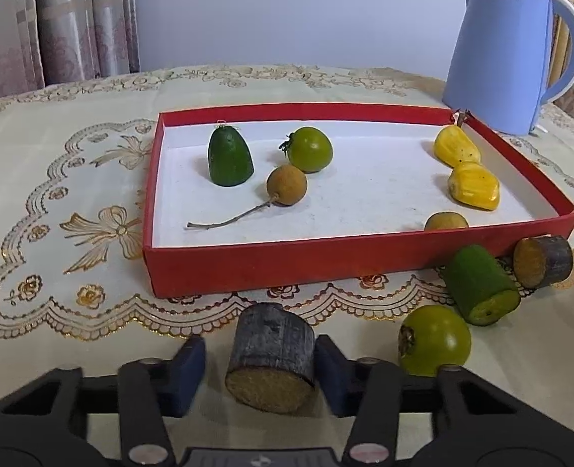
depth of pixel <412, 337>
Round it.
16 cm
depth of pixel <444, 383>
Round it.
8 cm
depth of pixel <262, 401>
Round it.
14 cm
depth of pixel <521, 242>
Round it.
22 cm
